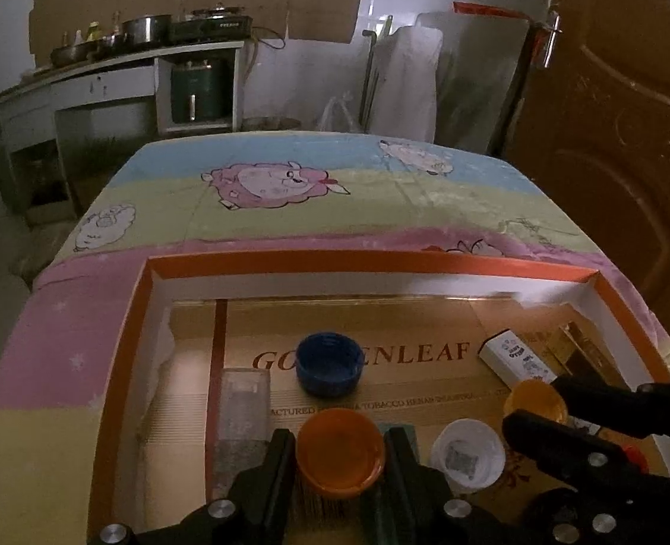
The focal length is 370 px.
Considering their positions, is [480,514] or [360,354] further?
[360,354]

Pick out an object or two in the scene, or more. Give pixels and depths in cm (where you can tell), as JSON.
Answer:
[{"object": "white cap", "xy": [467, 456], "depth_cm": 12.5}, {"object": "blue cap", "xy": [331, 364], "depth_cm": 15.9}, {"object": "clear plastic case", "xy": [242, 423]}, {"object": "orange cap", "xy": [341, 451], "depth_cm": 10.5}, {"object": "orange-rimmed tray", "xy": [132, 346], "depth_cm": 13.7}]

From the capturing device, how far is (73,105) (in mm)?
1129

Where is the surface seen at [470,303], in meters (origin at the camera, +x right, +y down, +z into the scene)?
(0.084, 0.017, 0.215)

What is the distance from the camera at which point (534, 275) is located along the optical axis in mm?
216

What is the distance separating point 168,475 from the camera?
0.378 ft

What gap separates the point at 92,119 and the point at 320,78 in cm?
115.3

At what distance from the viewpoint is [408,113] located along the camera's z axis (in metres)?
1.24

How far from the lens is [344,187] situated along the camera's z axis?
33.0cm

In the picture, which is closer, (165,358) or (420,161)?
(165,358)

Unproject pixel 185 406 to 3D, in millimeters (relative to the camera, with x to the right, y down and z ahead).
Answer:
(-66, 56, 141)

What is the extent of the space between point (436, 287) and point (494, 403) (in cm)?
7.8

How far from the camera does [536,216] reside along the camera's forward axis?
36.5cm

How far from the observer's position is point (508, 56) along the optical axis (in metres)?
0.96

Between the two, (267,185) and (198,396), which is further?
(267,185)

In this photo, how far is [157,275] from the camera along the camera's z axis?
0.573ft

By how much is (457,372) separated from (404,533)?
113mm

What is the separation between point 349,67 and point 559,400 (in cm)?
194.8
